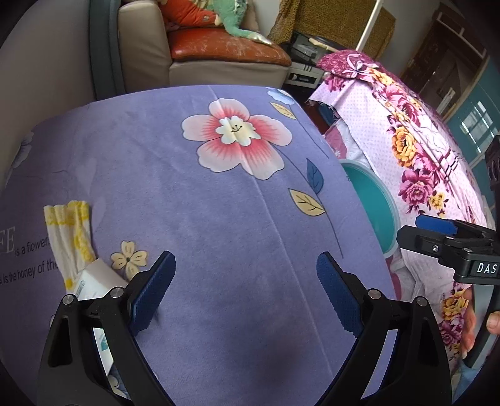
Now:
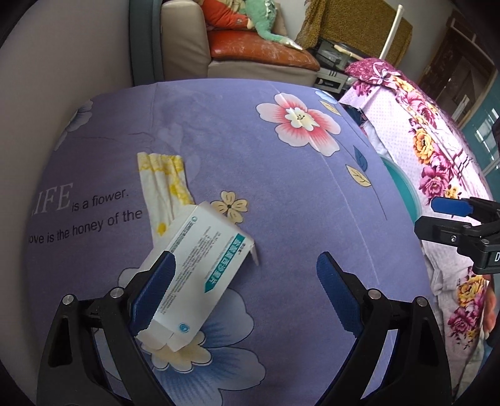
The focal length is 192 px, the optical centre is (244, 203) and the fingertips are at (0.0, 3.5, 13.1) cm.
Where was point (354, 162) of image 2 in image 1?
[304, 183]
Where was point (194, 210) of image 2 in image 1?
[81, 273]
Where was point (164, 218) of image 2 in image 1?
[70, 273]
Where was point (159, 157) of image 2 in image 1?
[63, 208]
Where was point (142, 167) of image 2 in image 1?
[48, 222]
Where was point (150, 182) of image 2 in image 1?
[55, 238]
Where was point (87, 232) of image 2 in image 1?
[26, 278]
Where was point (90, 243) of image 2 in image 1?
[28, 288]
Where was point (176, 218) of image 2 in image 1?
[79, 272]
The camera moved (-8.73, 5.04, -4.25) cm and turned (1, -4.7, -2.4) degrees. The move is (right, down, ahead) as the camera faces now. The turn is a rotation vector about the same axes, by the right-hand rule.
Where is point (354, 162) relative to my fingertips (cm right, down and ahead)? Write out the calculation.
Same point in image 1: (304, 183)
Lens distortion: too large to triangulate
Depth by eye ≈ 28.7 cm
Right of the camera ≈ 19.1 cm
Down from the camera ≈ -6.9 cm
Offset = (right, down, depth) - fingertips = (19.1, -6.9, 28.7) - (0.0, 3.5, 13.1) = (19.1, -10.4, 15.6) cm
Would the fingertips close on that exact spot? no
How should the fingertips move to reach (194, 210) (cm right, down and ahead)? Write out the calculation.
Same point in image 1: (81, 273)
Lens distortion: too large to triangulate
Depth by eye ≈ 16.4 cm
Right of the camera = (x - centre x) · depth / focal length = (194 - 244) · 16.4 / 192 = -4.3 cm
Down from the camera = (y - centre y) · depth / focal length = (210 - 203) · 16.4 / 192 = 0.6 cm
Offset = (right, down, depth) - fingertips = (-4.3, 0.6, 16.4) - (0.0, 3.5, 13.1) = (-4.3, -2.9, 3.3) cm
Would the fingertips close on that exact spot? no
